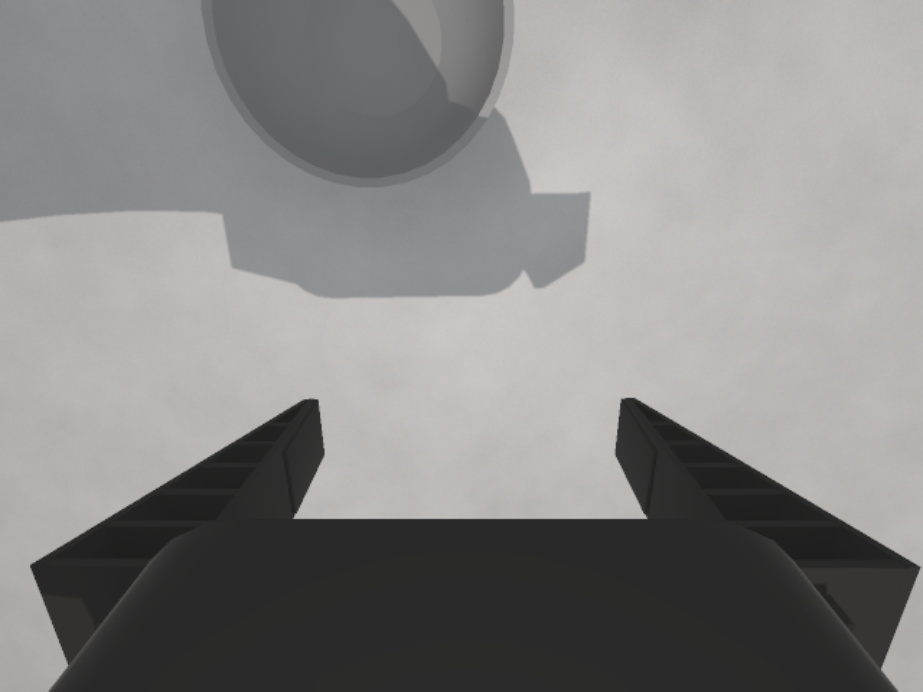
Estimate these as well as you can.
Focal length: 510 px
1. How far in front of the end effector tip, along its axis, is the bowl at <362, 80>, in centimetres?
9 centimetres
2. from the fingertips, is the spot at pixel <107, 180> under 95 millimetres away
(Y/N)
N
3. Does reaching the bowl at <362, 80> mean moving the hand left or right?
left
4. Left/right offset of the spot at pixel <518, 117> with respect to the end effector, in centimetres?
right by 2 centimetres
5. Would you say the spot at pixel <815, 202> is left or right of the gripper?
right
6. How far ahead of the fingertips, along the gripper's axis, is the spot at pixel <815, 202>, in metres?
0.10 metres
